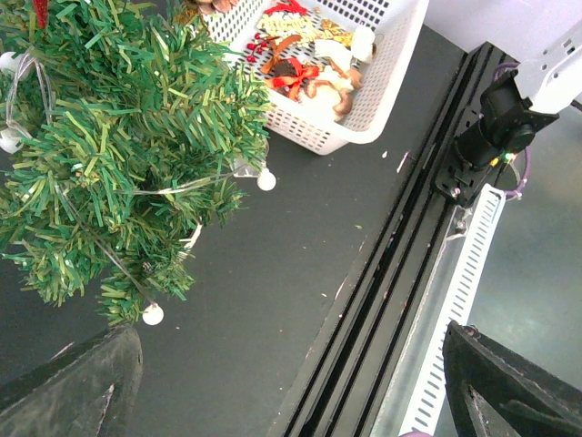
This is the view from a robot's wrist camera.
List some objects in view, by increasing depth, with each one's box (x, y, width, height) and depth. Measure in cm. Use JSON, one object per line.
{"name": "green artificial christmas tree", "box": [0, 0, 268, 324], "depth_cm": 19.4}
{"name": "red ribbon ornament", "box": [266, 58, 53, 42], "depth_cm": 50.5}
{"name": "white plastic basket", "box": [208, 0, 221, 155], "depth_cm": 57.1}
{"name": "gold decoration", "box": [321, 19, 33, 29], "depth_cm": 59.6}

